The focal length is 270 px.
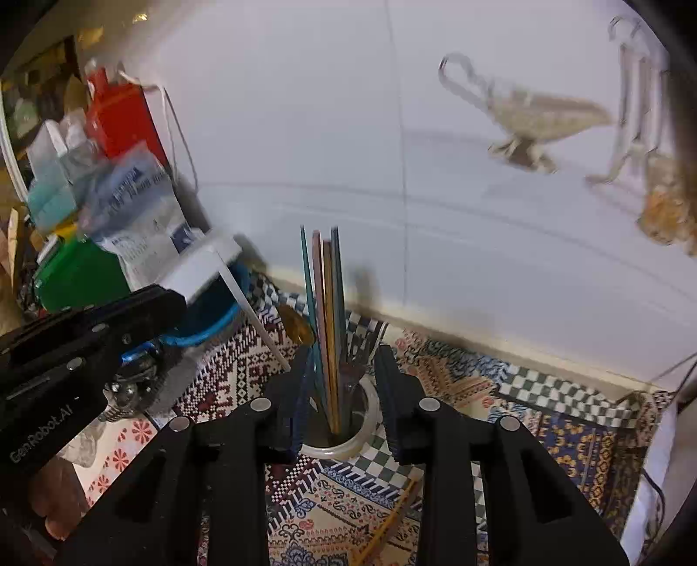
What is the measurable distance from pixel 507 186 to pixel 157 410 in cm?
51.9

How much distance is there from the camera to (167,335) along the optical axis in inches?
13.69

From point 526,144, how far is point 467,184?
63mm

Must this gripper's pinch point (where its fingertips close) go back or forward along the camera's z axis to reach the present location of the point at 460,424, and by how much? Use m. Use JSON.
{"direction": "back", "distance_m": 0.064}

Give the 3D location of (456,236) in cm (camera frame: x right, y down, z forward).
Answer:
(10.8, -4.8, 23.2)

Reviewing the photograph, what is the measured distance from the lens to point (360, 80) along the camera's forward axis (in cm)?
16.9

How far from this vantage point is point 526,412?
0.821 feet

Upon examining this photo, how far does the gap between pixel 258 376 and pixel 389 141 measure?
33.0cm

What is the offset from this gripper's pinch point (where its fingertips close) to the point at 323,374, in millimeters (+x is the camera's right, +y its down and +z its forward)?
(-18, 45, 113)

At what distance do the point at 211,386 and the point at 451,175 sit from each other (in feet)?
1.315

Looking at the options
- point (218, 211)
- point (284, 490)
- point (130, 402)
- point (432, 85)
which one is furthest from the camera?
point (218, 211)

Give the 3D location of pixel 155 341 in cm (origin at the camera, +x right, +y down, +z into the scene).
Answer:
(-28.4, 8.2, 33.5)

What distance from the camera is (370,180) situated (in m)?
0.238

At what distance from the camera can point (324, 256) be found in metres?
0.224

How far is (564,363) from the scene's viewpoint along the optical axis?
0.791 feet

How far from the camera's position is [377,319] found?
363mm

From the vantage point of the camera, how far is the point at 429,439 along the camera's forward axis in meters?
0.064

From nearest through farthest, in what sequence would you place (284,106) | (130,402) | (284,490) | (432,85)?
(432,85) < (284,106) < (284,490) < (130,402)

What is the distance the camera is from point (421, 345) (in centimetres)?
33.1

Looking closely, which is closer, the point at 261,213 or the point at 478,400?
the point at 478,400

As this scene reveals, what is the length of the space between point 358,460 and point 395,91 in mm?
360

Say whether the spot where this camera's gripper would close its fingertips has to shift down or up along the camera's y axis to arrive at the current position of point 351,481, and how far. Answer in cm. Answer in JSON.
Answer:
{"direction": "down", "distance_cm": 17.7}

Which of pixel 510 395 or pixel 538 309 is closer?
pixel 538 309

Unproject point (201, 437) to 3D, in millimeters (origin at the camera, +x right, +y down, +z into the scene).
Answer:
(-41, 44, 62)

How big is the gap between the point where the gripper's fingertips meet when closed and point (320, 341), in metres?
0.111

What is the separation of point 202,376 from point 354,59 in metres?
0.438
